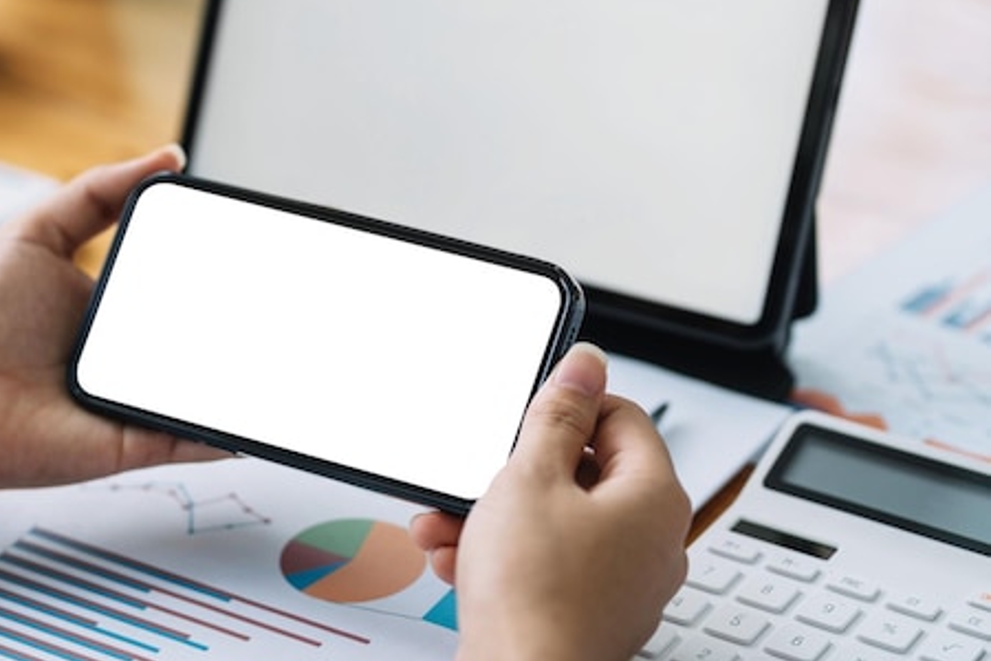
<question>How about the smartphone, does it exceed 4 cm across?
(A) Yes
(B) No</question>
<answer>A</answer>
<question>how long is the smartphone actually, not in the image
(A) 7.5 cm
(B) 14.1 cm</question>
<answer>B</answer>
